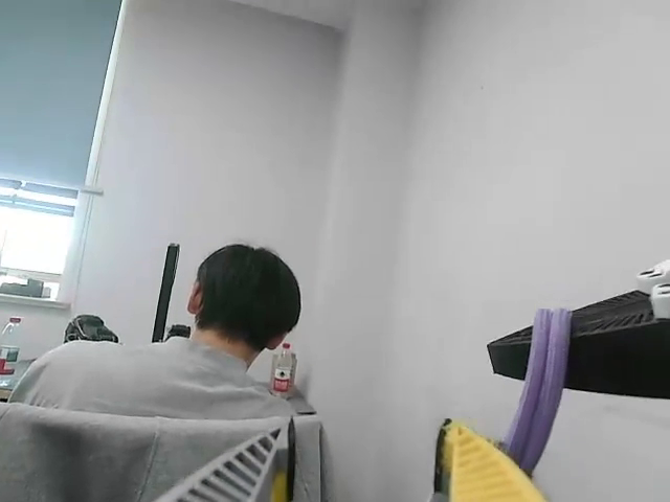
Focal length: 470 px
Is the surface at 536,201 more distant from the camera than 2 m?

No.

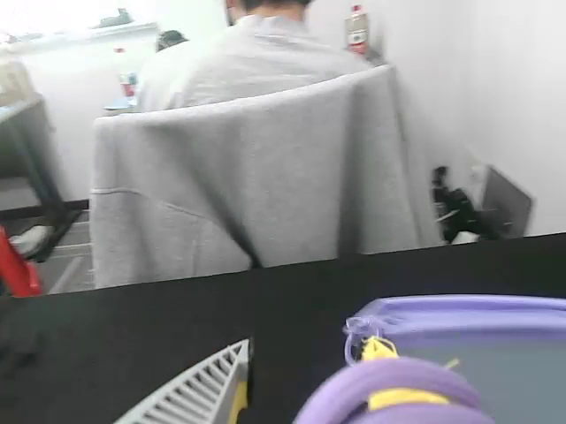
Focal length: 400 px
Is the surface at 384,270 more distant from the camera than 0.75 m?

No.

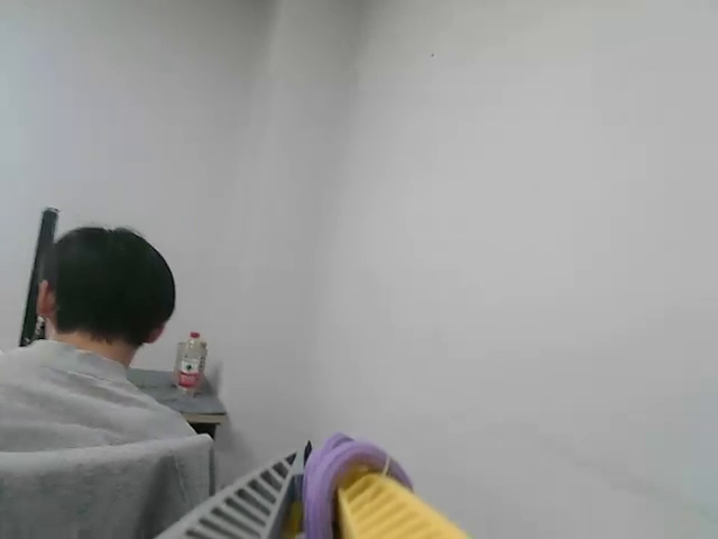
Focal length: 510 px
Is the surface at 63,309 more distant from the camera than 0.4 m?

Yes.

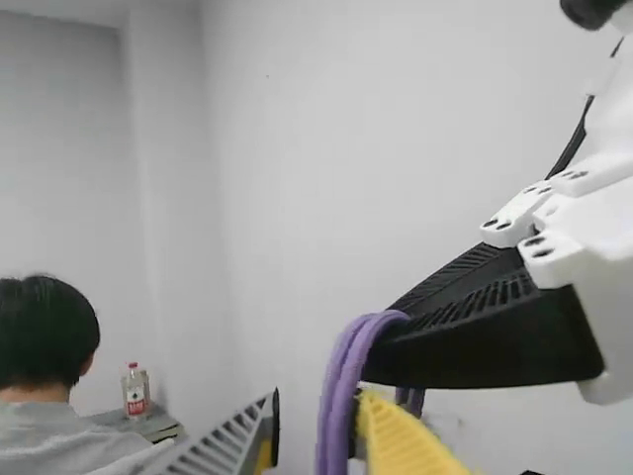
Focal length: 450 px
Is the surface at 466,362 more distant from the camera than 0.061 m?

Yes.

